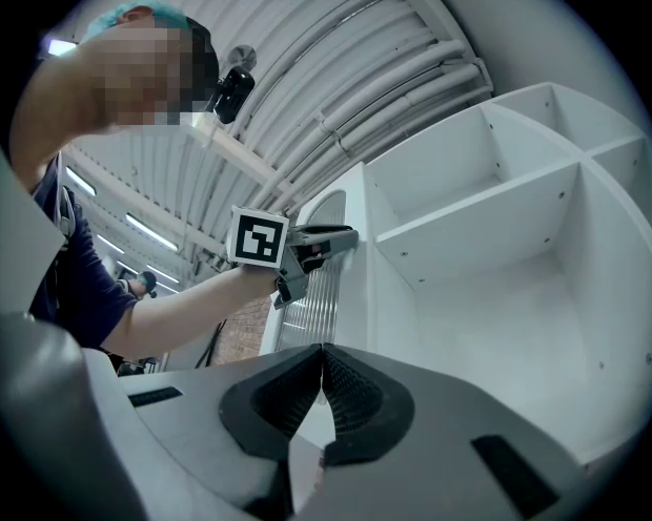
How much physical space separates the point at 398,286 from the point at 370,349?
16.7 centimetres

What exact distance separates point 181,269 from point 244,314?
135.94 inches

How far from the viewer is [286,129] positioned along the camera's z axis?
1119 millimetres

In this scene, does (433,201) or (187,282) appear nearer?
(433,201)

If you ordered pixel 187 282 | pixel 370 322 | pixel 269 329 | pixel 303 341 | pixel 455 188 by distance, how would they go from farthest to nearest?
pixel 187 282 > pixel 455 188 > pixel 269 329 > pixel 303 341 > pixel 370 322

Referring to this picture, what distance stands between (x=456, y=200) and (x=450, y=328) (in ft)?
1.335

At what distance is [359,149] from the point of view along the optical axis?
0.918m

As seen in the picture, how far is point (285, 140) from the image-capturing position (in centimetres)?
120.1

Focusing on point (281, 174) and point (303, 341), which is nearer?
point (303, 341)

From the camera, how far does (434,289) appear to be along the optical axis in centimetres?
36.2

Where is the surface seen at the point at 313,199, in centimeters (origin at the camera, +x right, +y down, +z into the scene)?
(-4.5, -23.0, 56.8)

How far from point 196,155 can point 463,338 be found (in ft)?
8.024

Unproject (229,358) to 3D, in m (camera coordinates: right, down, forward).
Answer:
(-0.918, 0.938, 1.227)

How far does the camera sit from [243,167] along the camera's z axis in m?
1.251

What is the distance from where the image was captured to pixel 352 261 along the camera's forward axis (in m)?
0.259

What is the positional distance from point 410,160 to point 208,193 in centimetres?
232.3

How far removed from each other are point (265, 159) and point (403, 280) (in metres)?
1.659

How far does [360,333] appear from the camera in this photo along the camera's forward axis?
0.185m

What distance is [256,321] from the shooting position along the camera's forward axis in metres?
1.172

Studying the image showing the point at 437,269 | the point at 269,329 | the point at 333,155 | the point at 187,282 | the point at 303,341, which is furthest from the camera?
the point at 187,282

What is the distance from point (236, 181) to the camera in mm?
1593

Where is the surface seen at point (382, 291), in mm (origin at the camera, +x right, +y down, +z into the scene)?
(87, 48, 234)

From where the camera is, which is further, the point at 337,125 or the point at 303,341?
the point at 337,125
